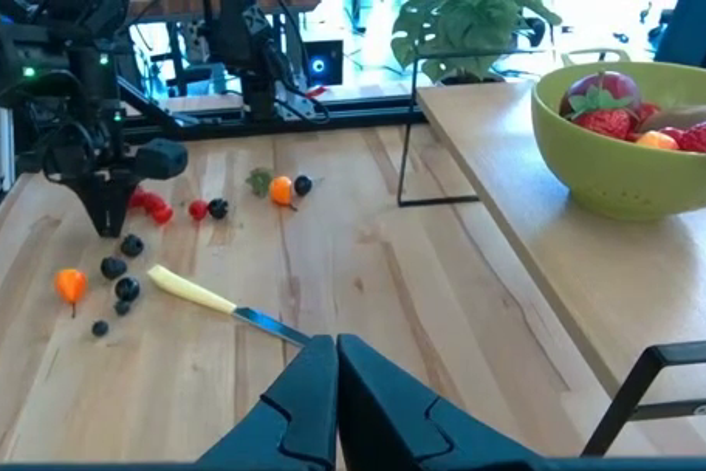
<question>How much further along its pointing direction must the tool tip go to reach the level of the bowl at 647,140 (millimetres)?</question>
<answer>199</answer>
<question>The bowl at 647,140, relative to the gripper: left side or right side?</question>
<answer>right</answer>
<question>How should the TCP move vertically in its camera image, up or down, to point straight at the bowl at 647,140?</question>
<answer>up</answer>
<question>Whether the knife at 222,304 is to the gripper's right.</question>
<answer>No.</answer>
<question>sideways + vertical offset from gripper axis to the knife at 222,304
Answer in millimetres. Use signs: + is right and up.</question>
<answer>(-83, -142)</answer>
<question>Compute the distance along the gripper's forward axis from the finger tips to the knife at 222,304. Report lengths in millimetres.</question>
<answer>355</answer>
